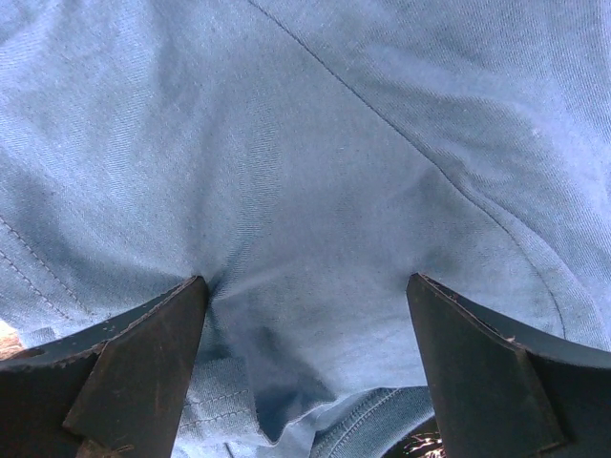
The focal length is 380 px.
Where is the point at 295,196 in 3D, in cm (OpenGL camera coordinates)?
(-0.5, 1.3, -13.0)

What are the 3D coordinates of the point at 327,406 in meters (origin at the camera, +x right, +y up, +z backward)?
(0.009, -0.081, -0.172)

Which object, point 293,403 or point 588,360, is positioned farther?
point 293,403

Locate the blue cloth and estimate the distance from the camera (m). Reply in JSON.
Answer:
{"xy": [315, 143], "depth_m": 0.125}

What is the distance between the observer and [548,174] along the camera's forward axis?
13.2 cm

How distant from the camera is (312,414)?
0.566 feet

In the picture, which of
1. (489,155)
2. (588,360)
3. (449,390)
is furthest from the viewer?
(489,155)

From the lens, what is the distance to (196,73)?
113 millimetres

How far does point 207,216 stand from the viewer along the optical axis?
0.429 feet

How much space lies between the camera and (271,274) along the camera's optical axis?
0.470 feet

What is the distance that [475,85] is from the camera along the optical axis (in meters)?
0.120

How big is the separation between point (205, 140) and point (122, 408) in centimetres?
7.9

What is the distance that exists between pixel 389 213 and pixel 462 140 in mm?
35

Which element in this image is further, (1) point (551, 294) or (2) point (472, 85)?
(1) point (551, 294)

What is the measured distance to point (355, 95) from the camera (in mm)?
120

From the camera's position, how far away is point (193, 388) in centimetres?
14.4

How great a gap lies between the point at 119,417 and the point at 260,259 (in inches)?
2.74

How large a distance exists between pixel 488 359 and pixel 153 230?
0.109m
